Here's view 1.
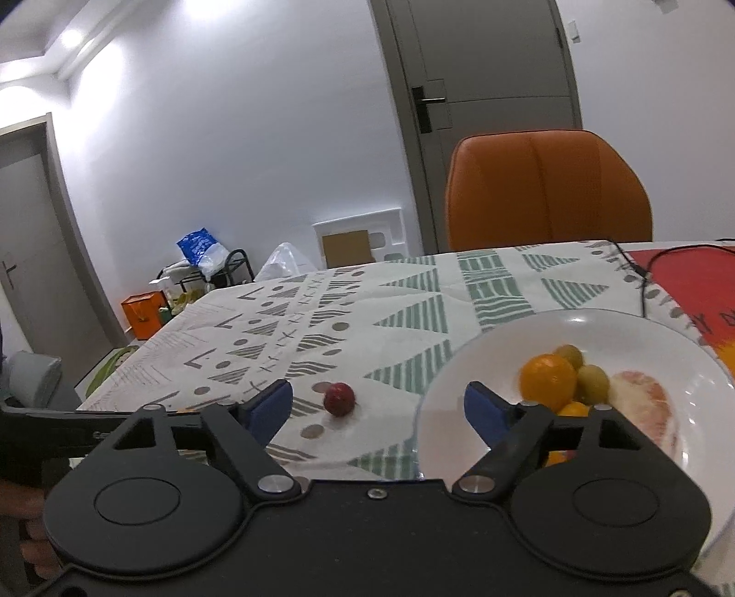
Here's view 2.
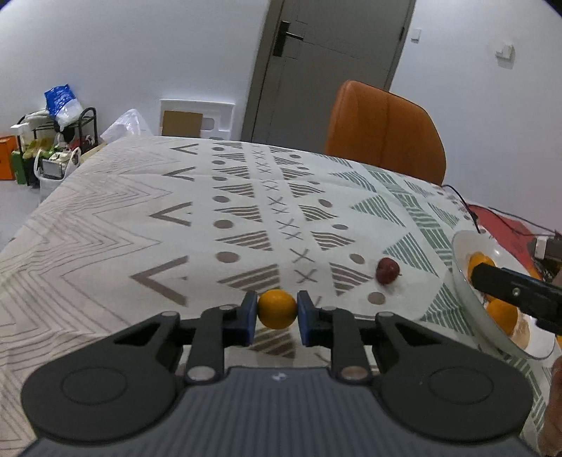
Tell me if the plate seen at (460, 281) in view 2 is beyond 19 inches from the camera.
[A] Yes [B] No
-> [B] No
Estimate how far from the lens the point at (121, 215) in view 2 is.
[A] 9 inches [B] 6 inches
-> [A] 9 inches
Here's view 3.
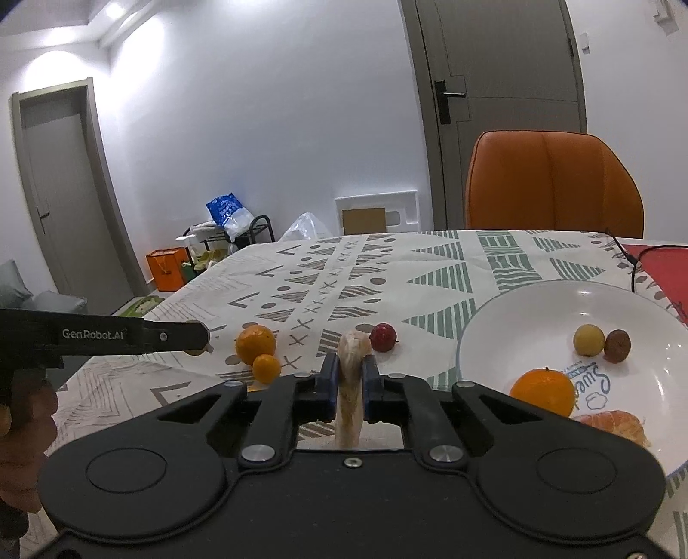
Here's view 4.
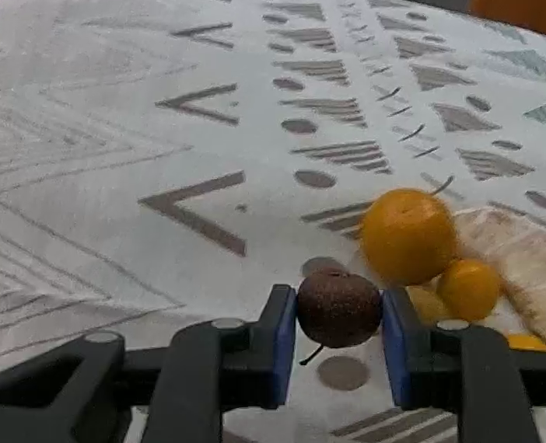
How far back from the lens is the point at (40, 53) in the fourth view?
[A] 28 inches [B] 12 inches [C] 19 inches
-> [B] 12 inches
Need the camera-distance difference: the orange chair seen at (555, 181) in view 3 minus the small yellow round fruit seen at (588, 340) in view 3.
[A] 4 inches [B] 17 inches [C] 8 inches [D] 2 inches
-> [B] 17 inches
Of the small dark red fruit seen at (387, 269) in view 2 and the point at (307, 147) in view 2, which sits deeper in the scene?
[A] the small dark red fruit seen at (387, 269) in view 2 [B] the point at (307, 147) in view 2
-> [B] the point at (307, 147) in view 2
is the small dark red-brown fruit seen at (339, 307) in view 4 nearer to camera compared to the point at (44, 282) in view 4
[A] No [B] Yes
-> [B] Yes
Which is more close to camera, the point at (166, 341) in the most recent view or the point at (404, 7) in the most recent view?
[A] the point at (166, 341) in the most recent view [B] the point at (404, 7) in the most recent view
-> [A] the point at (166, 341) in the most recent view
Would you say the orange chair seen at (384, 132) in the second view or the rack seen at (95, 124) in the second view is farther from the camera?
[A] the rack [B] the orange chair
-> [A] the rack
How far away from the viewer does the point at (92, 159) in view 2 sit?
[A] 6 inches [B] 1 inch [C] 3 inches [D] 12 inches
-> [D] 12 inches
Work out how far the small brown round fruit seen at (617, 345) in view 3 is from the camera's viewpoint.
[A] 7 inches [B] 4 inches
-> [A] 7 inches
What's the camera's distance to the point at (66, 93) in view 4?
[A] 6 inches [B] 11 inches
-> [B] 11 inches
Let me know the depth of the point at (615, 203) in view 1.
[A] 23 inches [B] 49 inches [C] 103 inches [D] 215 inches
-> [A] 23 inches
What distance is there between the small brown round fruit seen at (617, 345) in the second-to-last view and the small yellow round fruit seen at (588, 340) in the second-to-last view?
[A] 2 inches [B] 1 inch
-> [B] 1 inch
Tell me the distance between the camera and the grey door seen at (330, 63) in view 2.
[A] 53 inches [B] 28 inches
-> [A] 53 inches
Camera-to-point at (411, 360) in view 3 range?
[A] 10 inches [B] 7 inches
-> [A] 10 inches
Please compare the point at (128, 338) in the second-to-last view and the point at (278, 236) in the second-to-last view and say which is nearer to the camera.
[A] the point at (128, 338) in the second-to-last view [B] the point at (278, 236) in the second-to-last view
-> [A] the point at (128, 338) in the second-to-last view
